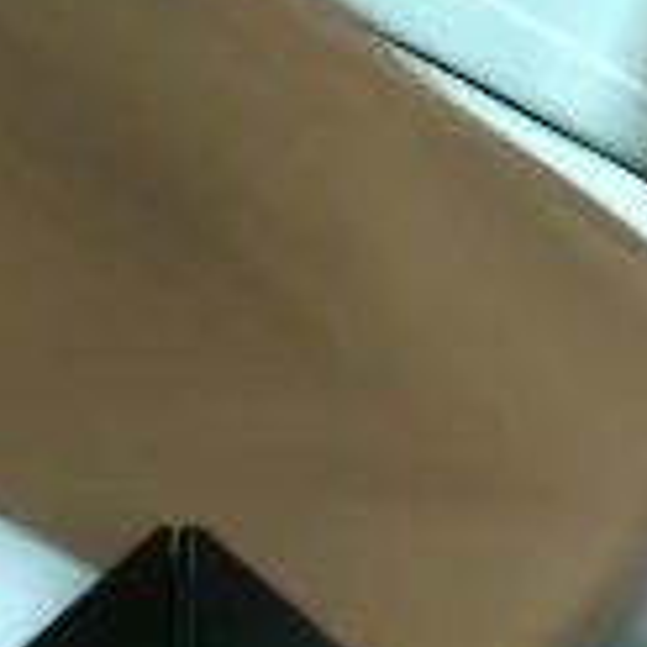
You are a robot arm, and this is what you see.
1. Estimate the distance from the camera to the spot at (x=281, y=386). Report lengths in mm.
419 mm
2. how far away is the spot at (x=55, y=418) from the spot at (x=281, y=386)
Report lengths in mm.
79 mm
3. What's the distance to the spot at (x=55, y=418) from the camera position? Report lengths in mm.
400 mm
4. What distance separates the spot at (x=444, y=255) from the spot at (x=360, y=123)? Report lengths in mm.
57 mm
